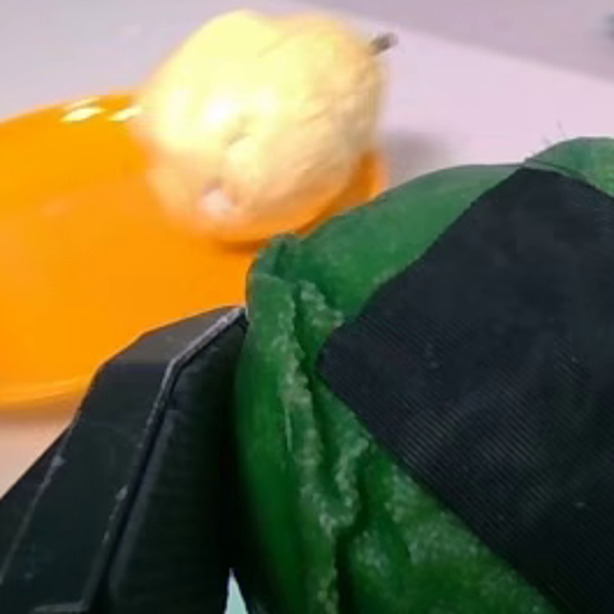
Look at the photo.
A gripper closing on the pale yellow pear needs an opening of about 8 centimetres.
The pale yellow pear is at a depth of 28 centimetres.
